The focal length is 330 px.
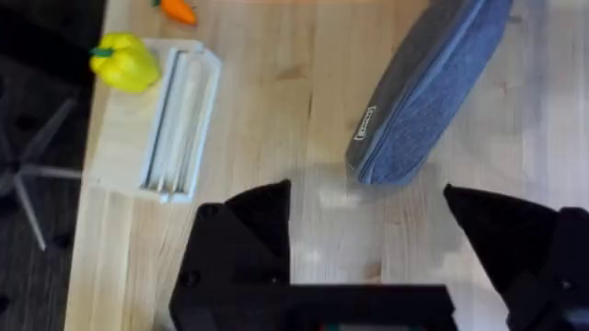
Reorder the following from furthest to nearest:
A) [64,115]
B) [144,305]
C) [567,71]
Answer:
[64,115], [144,305], [567,71]

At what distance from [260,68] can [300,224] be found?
199 millimetres

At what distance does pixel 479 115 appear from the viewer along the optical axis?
357 millimetres

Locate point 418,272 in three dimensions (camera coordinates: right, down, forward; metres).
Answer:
(0.135, 0.111, 0.358)

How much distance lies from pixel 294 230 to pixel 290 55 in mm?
211

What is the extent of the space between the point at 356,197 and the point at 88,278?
0.376 meters

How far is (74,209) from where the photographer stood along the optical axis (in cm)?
156.2

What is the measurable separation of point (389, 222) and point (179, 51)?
12.25 inches

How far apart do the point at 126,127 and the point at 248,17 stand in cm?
20.3

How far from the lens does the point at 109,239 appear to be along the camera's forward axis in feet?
1.483

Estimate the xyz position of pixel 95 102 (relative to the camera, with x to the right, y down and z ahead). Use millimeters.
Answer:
(-278, -94, 474)

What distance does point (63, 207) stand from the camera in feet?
5.170

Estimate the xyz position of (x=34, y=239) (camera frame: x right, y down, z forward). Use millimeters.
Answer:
(-1227, 337, 1597)

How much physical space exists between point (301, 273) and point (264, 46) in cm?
27.9

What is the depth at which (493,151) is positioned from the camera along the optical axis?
1.152 ft

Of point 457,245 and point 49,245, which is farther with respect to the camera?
point 49,245

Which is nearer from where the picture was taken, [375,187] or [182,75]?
[375,187]

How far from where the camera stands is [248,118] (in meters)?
0.417

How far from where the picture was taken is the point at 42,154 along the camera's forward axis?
5.390ft

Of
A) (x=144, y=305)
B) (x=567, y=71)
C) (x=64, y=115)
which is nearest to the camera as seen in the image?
(x=567, y=71)

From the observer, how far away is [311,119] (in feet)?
1.306

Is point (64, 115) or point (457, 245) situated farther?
point (64, 115)

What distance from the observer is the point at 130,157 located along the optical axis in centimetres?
38.5
